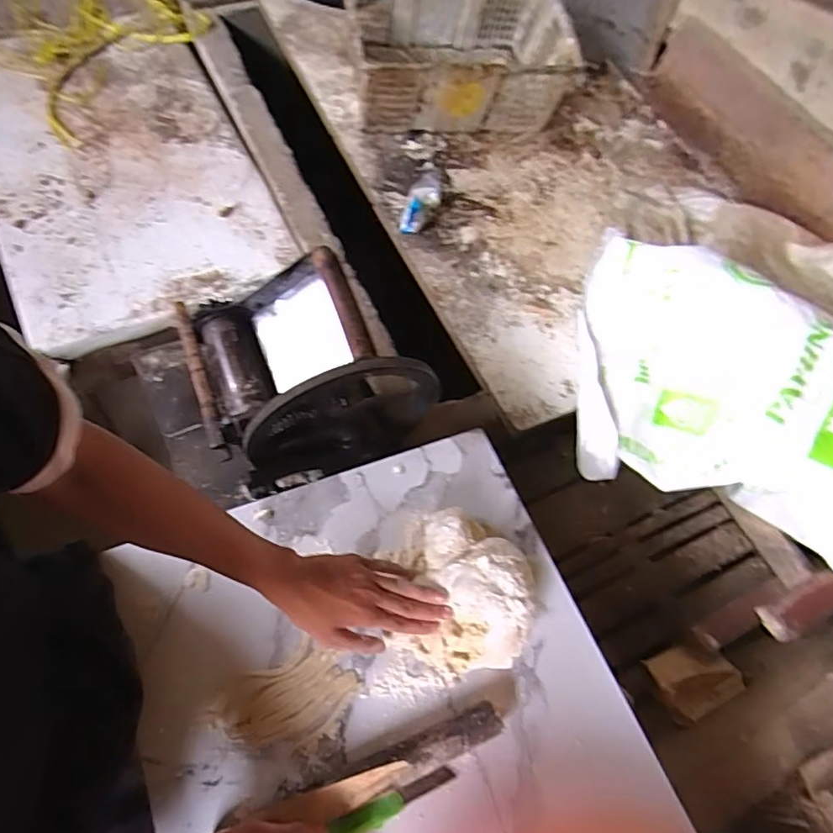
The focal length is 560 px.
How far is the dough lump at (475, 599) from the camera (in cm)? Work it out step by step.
Edge pixels: (456, 508), (456, 679)
Real span: about 18.6 cm
Span in the image = 679 - 508 = 171 px
Depth = focal length * real span / span in the image = 560 * 18.6 / 171 = 60.9 cm
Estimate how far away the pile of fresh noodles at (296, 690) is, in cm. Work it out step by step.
Edge pixels: (229, 738), (355, 669)
Real span: about 14.9 cm
Span in the image = sqrt((355 - 229)^2 + (738 - 669)^2) = 144 px
Depth = focal length * real span / span in the image = 560 * 14.9 / 144 = 57.9 cm
